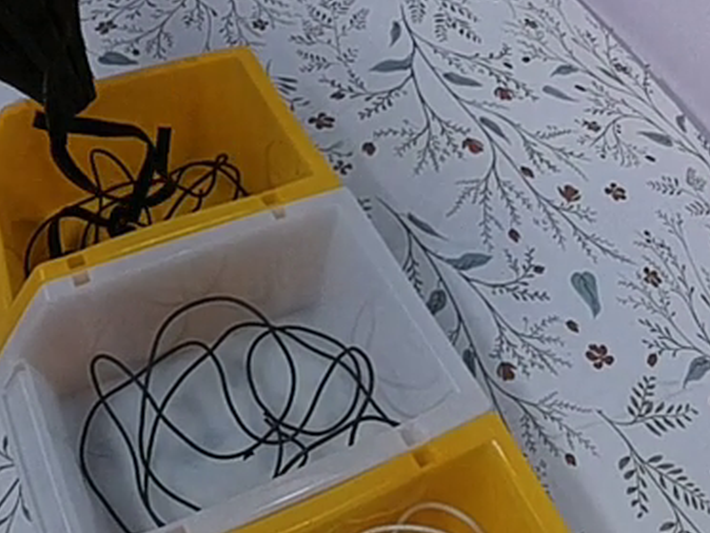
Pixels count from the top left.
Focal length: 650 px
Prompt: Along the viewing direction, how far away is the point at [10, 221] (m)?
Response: The point at [10, 221] sits about 0.332 m away.

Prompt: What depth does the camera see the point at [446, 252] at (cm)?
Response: 38.0 cm from the camera.

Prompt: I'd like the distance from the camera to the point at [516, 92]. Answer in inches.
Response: 19.3 in, roughly.

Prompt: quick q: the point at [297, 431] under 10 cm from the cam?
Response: No

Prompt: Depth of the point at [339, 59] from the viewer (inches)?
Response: The depth is 19.0 in.

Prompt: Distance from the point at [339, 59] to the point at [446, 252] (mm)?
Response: The distance is about 193 mm.

